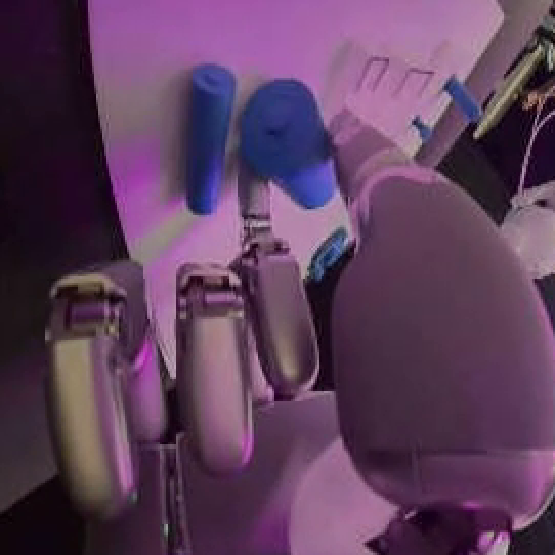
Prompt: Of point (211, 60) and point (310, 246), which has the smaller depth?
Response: point (211, 60)

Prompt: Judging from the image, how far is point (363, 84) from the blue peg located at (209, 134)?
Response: approx. 3 inches

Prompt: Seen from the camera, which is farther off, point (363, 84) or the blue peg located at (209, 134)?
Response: point (363, 84)

